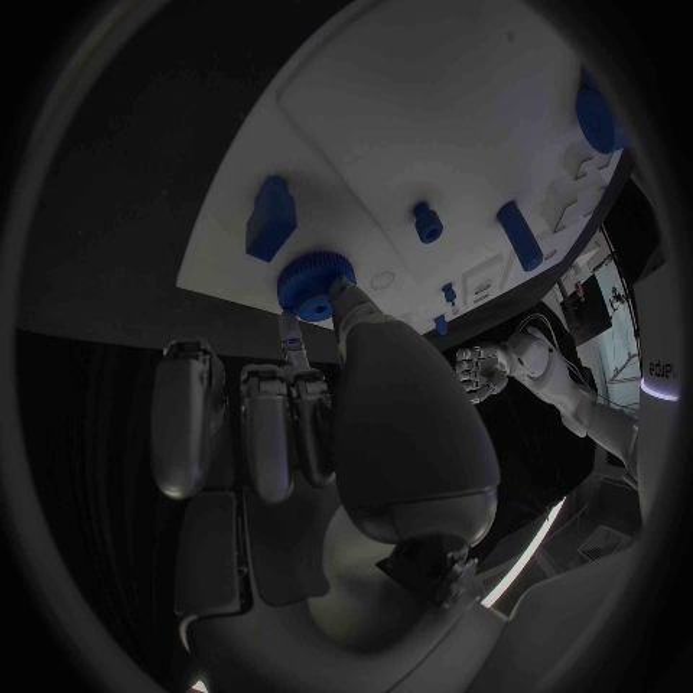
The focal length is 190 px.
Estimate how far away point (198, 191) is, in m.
0.067
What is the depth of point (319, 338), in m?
0.263
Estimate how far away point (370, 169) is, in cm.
7.1
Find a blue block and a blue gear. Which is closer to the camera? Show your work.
Blue block: at (270, 224), depth ~ 6.8 cm
Blue gear: at (303, 282), depth ~ 13.1 cm
Comparison: 6.8 < 13.1
Answer: blue block
